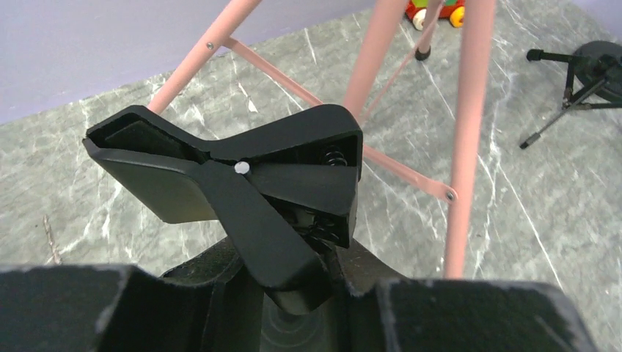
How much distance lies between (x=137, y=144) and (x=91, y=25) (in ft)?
0.886

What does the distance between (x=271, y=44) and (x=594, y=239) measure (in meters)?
0.441

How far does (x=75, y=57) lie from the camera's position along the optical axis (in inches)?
12.06

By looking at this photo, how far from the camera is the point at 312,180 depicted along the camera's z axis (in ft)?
0.335

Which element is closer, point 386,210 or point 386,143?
point 386,210

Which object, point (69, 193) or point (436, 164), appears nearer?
point (69, 193)

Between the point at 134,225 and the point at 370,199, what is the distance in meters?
0.228

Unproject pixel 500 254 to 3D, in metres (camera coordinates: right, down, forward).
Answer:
(0.195, 0.079, 0.322)

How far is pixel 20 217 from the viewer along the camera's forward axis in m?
0.278

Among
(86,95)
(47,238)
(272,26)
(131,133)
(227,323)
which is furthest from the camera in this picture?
(272,26)

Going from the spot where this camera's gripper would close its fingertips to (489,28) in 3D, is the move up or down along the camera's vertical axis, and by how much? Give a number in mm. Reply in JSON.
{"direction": "up", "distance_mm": 87}

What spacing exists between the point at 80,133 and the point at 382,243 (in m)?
0.326

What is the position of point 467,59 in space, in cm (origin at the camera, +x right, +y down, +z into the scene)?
(7.8, -5.8, 15.5)

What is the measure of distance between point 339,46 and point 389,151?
0.168 m

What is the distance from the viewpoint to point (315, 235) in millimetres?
105

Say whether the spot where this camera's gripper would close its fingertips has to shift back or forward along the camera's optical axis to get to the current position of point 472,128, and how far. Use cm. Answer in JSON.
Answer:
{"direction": "forward", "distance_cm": 2.1}

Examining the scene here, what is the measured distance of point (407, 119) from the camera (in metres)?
0.384

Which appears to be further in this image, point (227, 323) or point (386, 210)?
point (386, 210)

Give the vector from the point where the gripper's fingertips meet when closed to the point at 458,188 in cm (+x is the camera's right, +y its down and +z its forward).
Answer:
(9.6, -1.1, 4.1)

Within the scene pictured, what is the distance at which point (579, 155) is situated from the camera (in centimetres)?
39.4

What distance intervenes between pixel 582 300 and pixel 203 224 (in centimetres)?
38.0

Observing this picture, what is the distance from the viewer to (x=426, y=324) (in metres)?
0.031

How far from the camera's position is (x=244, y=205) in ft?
0.302

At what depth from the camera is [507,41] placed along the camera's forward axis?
1.569 feet

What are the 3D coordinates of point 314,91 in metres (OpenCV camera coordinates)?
(0.005, -0.105, 0.385)

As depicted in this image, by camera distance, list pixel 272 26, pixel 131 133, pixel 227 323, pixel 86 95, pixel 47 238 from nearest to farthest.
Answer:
pixel 227 323 → pixel 131 133 → pixel 47 238 → pixel 86 95 → pixel 272 26

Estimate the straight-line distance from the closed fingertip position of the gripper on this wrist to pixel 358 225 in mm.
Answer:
178
